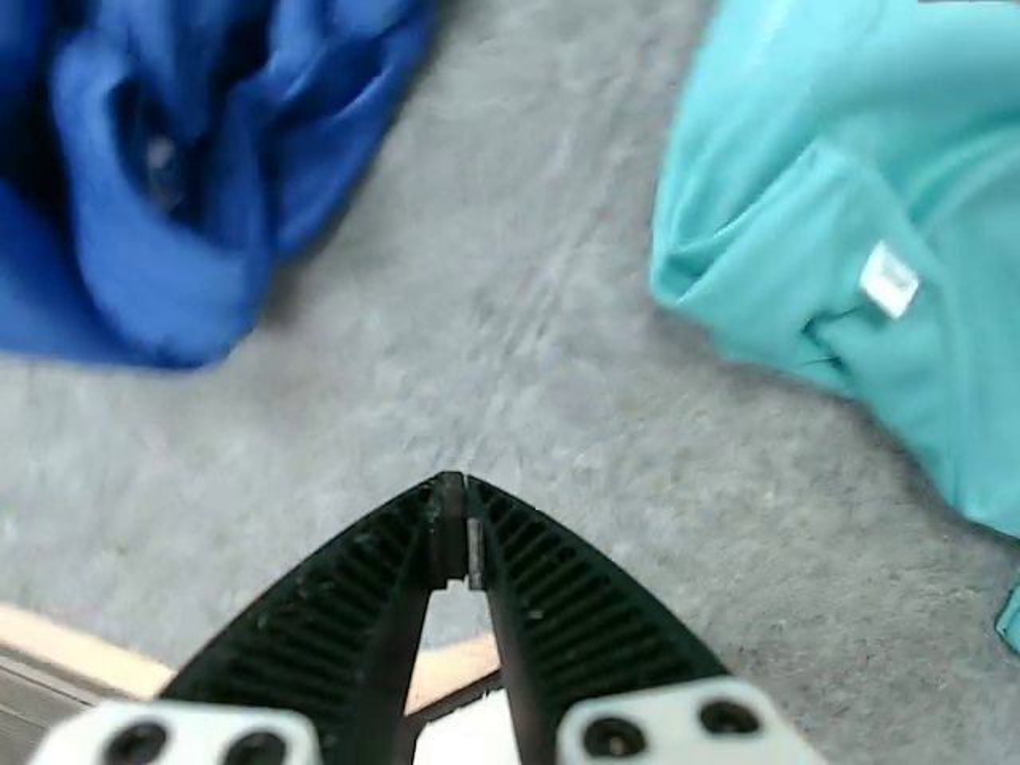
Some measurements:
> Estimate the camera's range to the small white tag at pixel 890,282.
7.6 inches
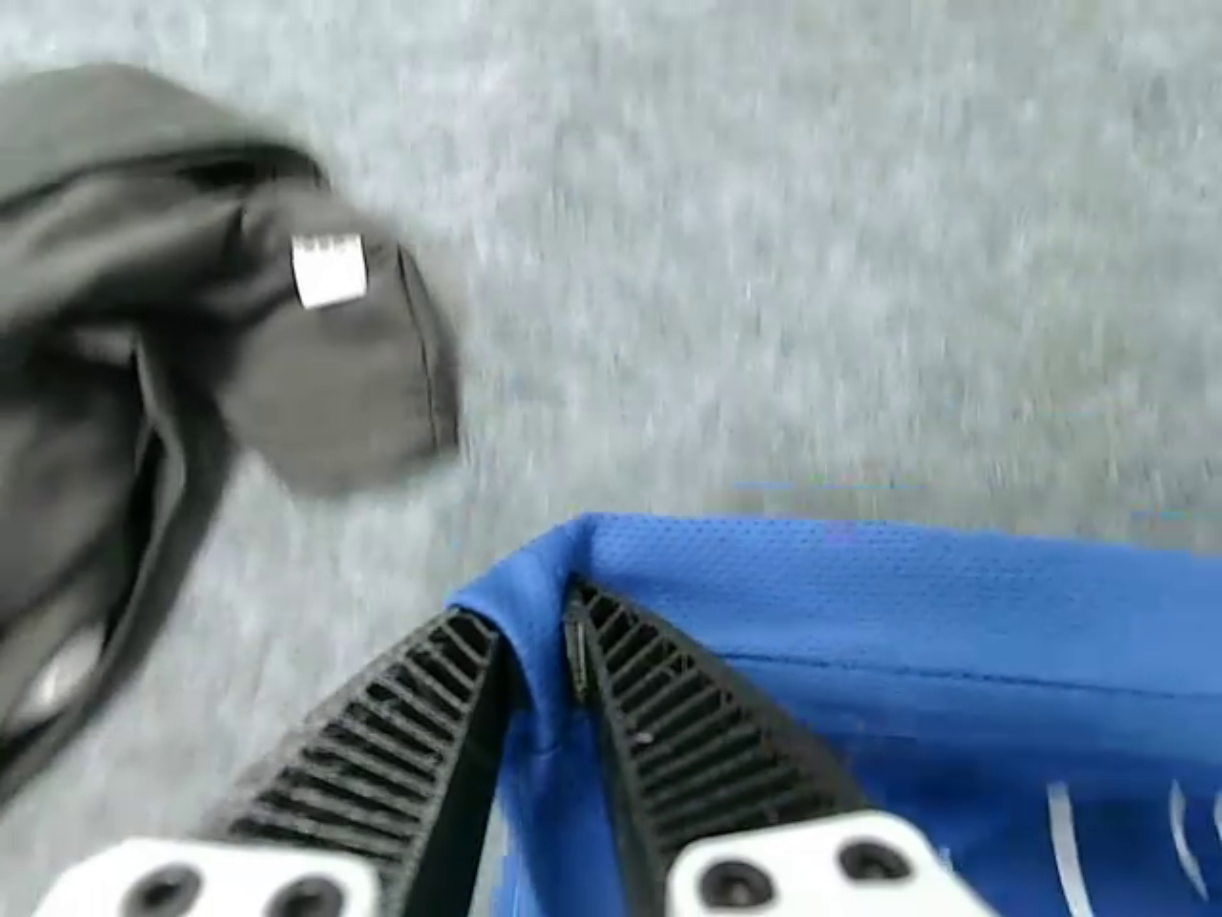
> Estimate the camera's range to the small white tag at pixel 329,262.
8.1 inches
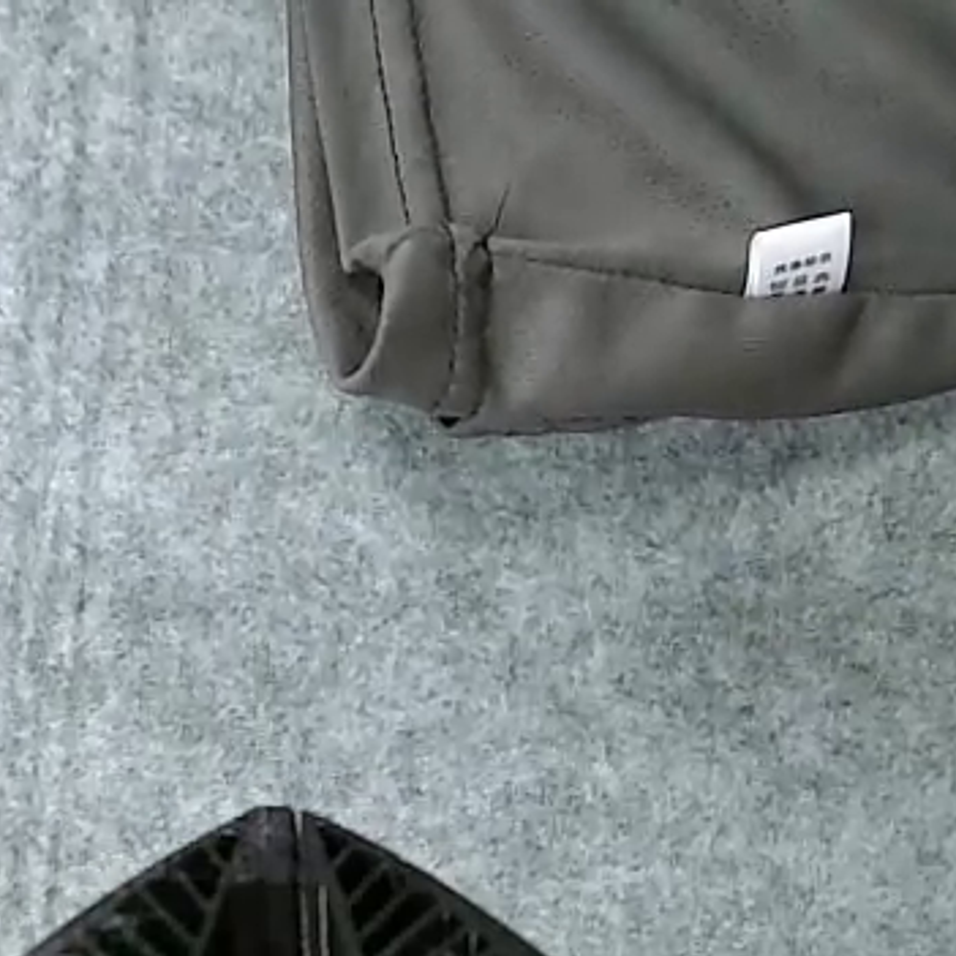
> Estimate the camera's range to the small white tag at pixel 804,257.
7.8 inches
